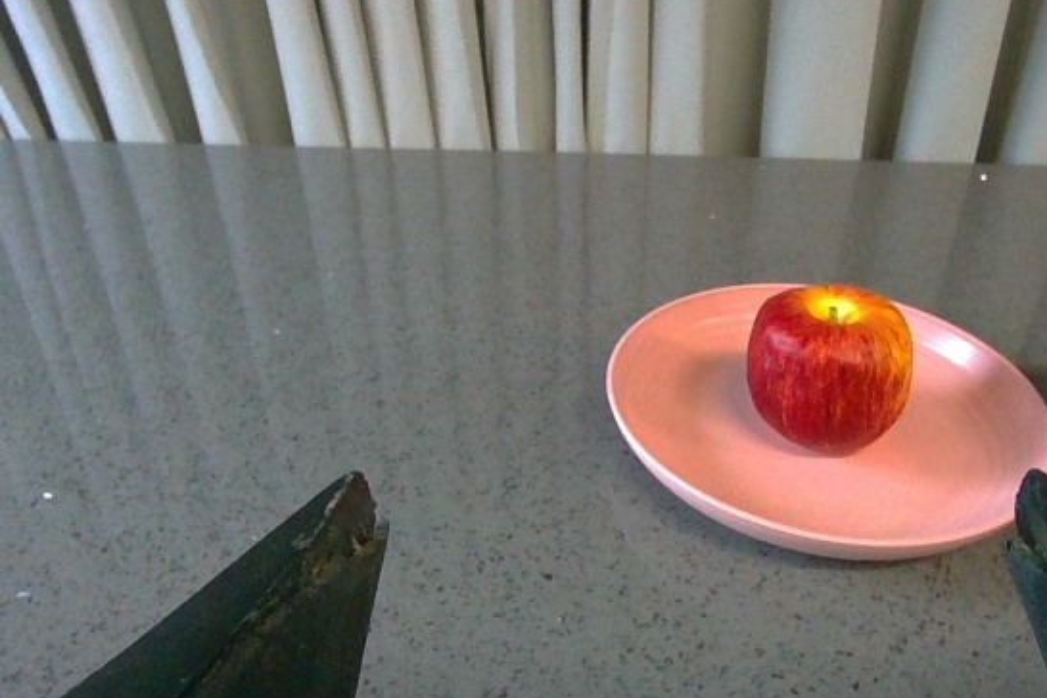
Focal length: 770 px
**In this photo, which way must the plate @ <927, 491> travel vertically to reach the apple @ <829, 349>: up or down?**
Up

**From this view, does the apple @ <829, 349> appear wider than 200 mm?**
No

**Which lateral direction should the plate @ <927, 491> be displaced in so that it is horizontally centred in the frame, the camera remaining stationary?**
Left

